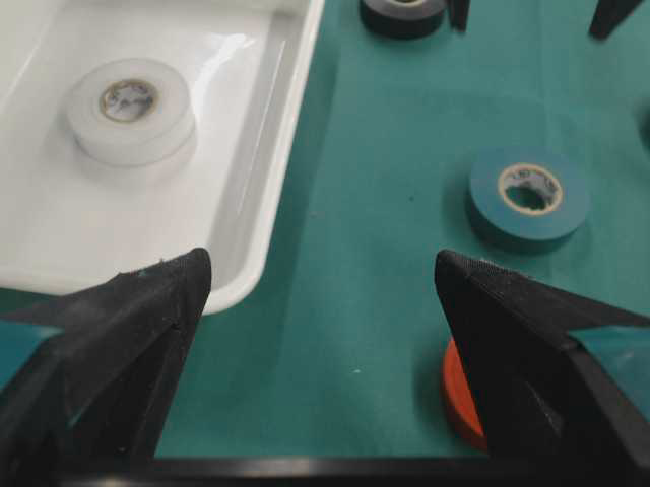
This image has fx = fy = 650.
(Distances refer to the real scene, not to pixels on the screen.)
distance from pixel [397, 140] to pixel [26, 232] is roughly twenty-four centimetres
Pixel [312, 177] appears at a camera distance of forty-one centimetres.
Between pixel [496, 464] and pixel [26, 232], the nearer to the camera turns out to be pixel [496, 464].
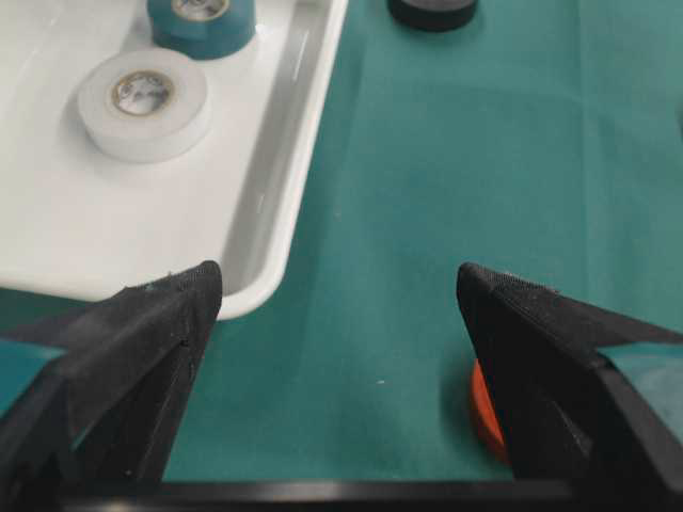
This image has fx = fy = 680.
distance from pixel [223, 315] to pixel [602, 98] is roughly twenty-nine centimetres
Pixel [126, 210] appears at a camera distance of thirty-eight centimetres.
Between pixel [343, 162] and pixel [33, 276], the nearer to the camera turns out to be pixel [33, 276].
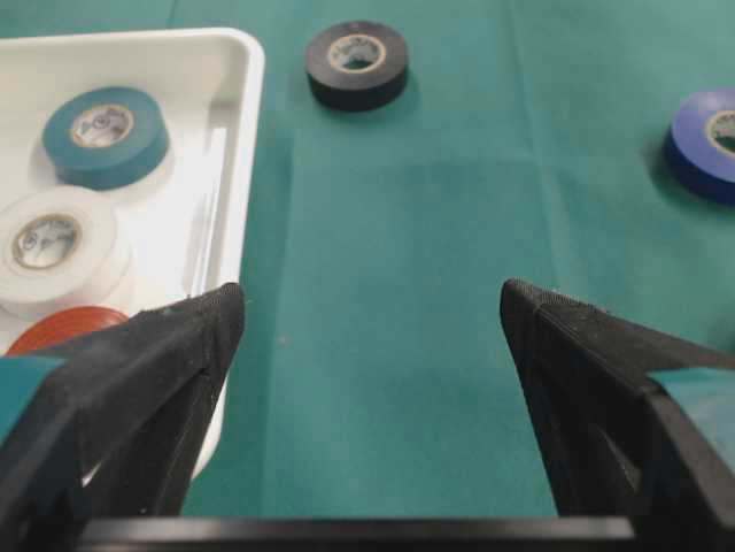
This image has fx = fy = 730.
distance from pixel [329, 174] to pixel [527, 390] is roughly thirty centimetres
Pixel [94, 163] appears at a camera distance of forty-two centimetres.
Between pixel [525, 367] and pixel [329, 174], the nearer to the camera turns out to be pixel [525, 367].
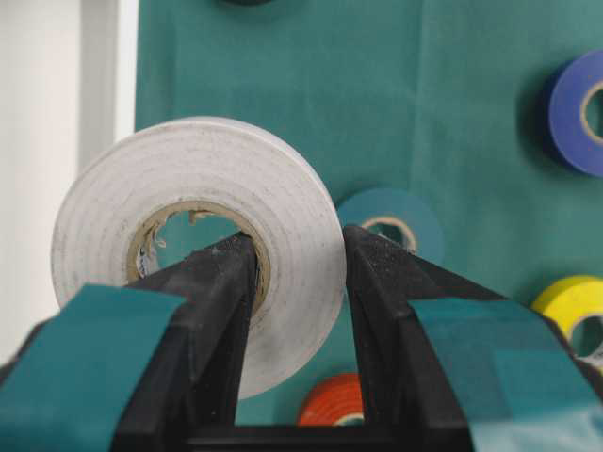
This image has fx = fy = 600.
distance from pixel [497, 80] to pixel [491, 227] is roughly nine centimetres
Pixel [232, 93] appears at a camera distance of thirty-six centimetres.
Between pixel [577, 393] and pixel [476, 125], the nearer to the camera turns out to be pixel [577, 393].
